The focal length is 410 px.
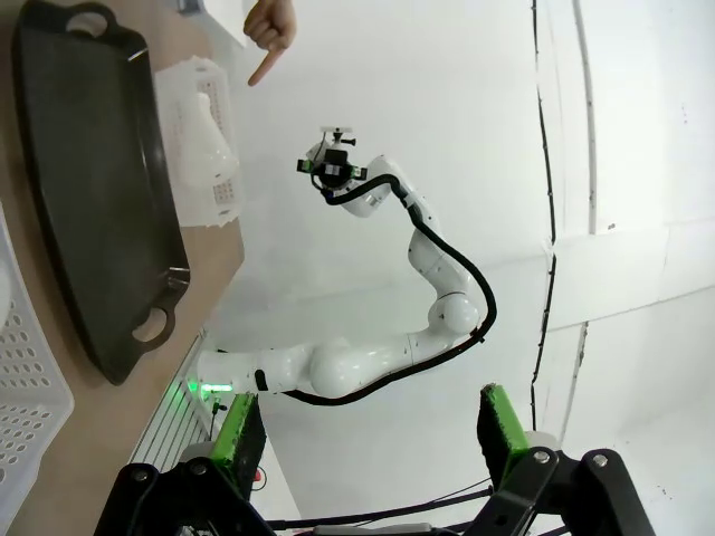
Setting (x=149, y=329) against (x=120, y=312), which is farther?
(x=149, y=329)

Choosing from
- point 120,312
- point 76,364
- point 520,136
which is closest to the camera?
point 76,364

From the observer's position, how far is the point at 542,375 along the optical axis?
2.193 m

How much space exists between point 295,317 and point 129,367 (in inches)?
65.95

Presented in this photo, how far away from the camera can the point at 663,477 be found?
205.4 centimetres

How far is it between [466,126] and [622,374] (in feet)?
6.430

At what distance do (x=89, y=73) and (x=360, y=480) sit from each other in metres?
2.622

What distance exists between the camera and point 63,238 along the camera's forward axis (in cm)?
32.0

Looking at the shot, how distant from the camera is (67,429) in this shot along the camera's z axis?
28.2 centimetres

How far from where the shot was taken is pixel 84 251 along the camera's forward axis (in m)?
0.356

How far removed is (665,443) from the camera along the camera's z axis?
2283 millimetres

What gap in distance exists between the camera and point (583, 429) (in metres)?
2.450

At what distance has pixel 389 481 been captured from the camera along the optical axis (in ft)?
7.981

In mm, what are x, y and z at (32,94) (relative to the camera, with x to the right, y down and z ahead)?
(-304, -168, 264)

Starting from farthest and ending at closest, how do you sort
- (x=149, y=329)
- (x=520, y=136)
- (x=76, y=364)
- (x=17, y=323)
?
(x=520, y=136) → (x=149, y=329) → (x=76, y=364) → (x=17, y=323)

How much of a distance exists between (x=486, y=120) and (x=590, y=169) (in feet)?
1.992

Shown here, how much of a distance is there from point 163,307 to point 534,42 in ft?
5.745

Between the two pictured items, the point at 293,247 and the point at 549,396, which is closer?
the point at 293,247

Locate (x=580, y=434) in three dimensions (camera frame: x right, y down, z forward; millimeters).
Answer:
(1620, 1175, 2474)

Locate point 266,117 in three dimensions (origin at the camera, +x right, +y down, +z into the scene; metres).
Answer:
(-0.379, -0.648, 1.576)

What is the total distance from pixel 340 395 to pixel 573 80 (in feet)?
5.445

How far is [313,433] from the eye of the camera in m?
2.237

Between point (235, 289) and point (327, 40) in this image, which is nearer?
point (327, 40)
